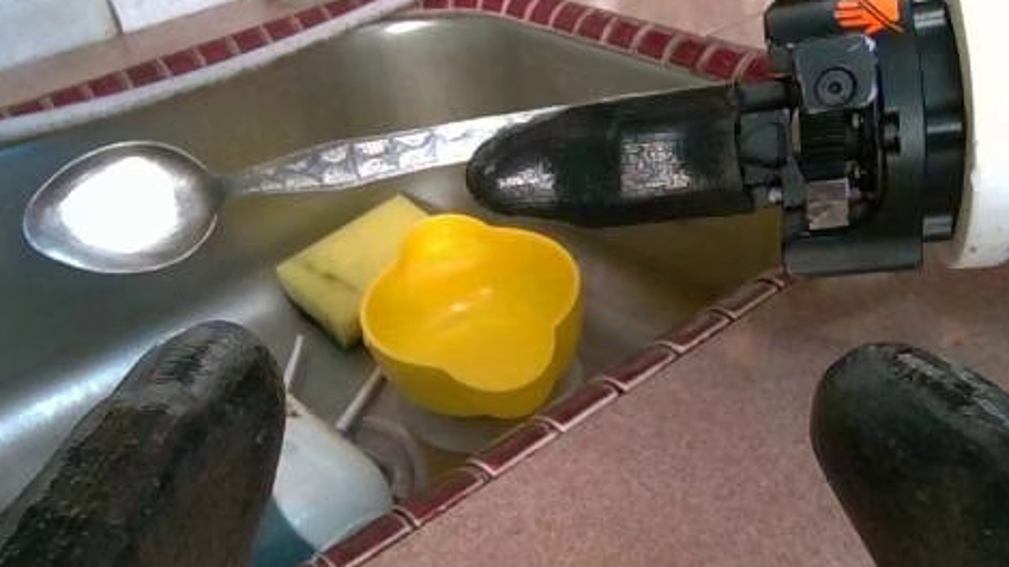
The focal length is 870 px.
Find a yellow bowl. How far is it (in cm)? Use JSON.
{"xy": [469, 314], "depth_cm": 44.2}
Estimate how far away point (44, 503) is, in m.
0.07
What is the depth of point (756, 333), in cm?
21.7
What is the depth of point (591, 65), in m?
0.43
